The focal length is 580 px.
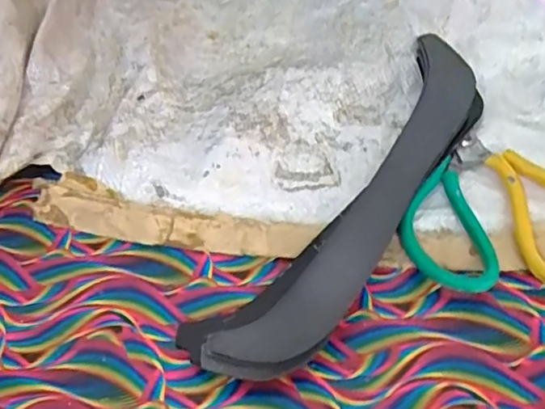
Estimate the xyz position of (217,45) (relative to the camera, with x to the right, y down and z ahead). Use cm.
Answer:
(-5.0, -14.5, 53.0)

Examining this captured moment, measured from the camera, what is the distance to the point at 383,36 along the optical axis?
47.4cm

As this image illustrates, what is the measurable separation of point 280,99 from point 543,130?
7.90 inches

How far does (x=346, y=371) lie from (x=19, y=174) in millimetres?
275

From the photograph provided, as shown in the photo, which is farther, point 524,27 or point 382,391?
point 524,27

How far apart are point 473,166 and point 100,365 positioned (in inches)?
10.96

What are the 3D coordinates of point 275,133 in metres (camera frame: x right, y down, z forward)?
(0.002, -0.052, 0.430)

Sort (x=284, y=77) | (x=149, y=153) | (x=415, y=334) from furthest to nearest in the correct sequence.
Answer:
1. (x=284, y=77)
2. (x=149, y=153)
3. (x=415, y=334)

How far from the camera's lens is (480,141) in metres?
0.424

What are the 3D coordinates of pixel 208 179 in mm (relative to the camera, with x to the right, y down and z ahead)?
(-45, -18, 404)

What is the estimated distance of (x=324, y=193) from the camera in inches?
15.98

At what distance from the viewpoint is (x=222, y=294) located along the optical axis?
358 mm

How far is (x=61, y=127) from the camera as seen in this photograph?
1.521 feet

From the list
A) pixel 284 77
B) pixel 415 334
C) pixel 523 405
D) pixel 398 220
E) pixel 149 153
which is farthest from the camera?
pixel 284 77

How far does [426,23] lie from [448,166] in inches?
5.57

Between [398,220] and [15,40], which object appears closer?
[398,220]

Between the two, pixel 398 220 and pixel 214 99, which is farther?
pixel 214 99

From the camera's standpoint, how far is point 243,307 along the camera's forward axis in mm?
348

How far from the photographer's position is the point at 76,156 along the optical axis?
44.2 centimetres

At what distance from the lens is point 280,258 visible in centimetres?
36.8

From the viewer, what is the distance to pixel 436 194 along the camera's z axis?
40.0cm

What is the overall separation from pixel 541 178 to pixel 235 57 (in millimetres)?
267

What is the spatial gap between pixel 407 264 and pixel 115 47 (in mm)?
312
